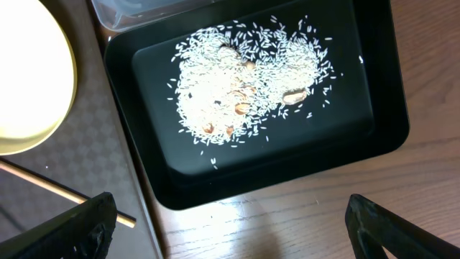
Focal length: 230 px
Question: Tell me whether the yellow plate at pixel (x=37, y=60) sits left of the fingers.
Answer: yes

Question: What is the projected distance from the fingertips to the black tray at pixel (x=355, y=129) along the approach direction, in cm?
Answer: It's 17.7cm.

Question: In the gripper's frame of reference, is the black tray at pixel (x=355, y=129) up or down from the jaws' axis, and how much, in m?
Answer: Shift 0.044m down.

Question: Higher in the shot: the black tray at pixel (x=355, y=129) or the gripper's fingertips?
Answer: In the shot, the black tray at pixel (x=355, y=129) appears higher than the gripper's fingertips.

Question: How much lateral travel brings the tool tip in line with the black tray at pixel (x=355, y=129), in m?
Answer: Best guess: 0.149m to the right.

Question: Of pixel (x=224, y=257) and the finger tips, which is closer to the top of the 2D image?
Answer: The finger tips are nearer the top of the 2D image than pixel (x=224, y=257).

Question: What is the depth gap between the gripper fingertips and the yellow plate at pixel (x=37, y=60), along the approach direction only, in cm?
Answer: 18.9cm more.

